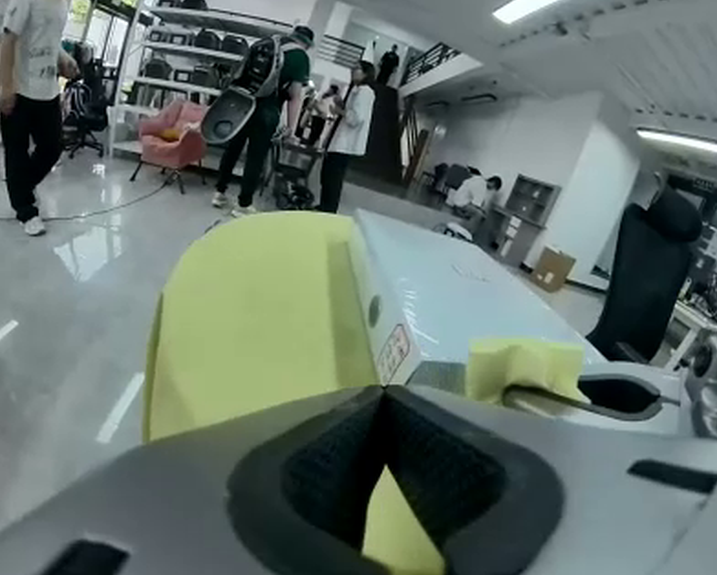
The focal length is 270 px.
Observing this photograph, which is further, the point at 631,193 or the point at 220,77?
the point at 631,193

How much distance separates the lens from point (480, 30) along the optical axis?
7.973 ft

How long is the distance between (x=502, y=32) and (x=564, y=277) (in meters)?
3.26

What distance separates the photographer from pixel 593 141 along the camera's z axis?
262.2cm

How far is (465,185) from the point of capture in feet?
13.44

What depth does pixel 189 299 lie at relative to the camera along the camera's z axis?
0.23m

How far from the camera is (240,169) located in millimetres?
3017

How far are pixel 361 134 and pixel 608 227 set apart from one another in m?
4.18

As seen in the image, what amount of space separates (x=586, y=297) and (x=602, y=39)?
11.278 feet

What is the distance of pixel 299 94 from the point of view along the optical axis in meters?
1.76

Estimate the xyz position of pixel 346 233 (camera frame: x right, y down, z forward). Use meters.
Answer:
(-0.022, -0.097, 0.490)

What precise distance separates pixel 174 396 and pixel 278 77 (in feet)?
7.28

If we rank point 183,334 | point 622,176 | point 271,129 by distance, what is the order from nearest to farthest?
point 183,334 < point 271,129 < point 622,176

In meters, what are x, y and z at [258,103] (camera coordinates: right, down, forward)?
(-0.768, -1.344, 1.738)

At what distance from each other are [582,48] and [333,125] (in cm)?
288.6

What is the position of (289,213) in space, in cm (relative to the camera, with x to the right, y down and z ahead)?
(-12.7, -13.4, 48.8)

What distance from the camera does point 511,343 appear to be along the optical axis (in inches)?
5.99

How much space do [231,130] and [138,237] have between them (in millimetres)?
957

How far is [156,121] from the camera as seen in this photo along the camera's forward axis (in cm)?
210.7

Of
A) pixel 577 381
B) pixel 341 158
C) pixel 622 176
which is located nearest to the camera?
pixel 577 381

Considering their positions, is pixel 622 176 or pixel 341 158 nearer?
pixel 341 158

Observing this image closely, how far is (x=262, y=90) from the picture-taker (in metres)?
1.65

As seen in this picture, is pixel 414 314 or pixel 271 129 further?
pixel 271 129
